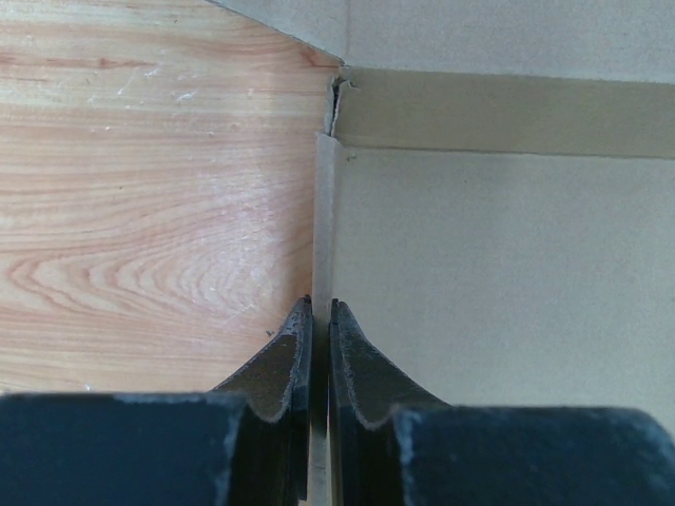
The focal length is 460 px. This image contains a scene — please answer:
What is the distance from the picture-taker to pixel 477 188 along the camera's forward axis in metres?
0.180

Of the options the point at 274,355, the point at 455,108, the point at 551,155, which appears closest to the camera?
the point at 274,355

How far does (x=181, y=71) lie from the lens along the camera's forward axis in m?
0.169

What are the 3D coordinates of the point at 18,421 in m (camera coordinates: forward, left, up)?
(0.032, 0.023, -0.012)

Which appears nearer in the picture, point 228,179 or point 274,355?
point 274,355

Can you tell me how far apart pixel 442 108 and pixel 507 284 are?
0.250 feet

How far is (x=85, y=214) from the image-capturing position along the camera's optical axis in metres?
0.176

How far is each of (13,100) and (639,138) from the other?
0.771ft

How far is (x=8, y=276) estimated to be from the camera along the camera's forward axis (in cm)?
17.9

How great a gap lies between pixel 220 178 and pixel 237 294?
4.7 cm

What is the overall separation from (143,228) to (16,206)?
5.0cm

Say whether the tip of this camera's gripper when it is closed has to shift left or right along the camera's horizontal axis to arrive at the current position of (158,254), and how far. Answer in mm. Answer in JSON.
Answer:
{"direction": "left", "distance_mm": 67}

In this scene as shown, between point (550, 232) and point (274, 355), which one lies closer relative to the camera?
point (274, 355)

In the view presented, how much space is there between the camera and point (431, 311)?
18.7 cm

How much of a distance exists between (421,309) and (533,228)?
0.055 meters

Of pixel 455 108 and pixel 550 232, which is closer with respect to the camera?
pixel 455 108

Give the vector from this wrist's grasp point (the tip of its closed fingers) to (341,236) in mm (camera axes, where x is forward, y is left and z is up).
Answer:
(32, -6, 25)

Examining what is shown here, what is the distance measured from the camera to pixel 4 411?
3.3 centimetres

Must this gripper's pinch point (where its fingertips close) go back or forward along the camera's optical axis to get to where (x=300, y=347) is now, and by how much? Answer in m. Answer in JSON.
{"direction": "back", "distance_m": 0.048}

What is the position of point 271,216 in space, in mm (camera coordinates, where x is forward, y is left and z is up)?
(180, 26, 14)

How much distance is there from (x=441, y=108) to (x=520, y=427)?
14.2cm

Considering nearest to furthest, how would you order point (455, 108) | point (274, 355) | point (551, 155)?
point (274, 355) < point (455, 108) < point (551, 155)

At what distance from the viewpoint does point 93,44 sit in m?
0.165

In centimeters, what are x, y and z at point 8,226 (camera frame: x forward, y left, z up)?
(17.6, 13.0, 1.1)

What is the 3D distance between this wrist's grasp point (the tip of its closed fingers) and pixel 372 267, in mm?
41

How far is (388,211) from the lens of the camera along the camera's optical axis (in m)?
0.180

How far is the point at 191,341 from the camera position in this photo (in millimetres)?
187
